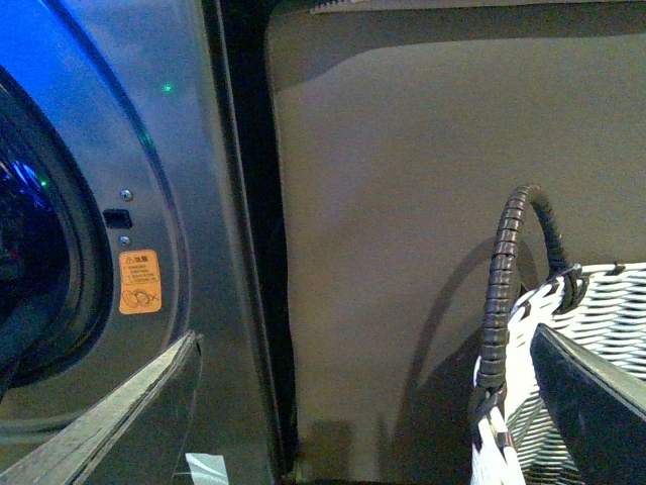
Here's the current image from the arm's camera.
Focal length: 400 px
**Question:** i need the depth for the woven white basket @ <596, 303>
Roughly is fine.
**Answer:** 28 centimeters

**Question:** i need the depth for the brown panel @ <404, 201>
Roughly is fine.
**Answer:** 28 centimeters

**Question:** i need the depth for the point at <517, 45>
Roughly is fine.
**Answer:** 23 centimeters

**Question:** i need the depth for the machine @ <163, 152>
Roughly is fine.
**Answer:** 26 centimeters

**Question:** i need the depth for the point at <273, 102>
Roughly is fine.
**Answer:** 26 centimeters

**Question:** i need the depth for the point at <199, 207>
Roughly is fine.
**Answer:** 28 centimeters

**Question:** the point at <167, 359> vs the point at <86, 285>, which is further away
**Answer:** the point at <86, 285>

